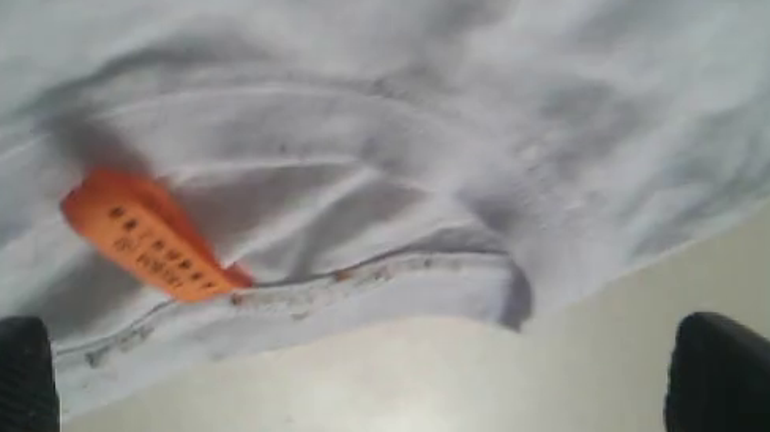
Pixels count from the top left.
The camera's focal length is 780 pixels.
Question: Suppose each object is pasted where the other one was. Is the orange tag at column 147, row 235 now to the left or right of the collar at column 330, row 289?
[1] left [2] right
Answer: [2]

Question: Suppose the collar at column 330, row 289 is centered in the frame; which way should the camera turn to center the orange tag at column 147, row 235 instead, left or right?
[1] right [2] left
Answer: [2]

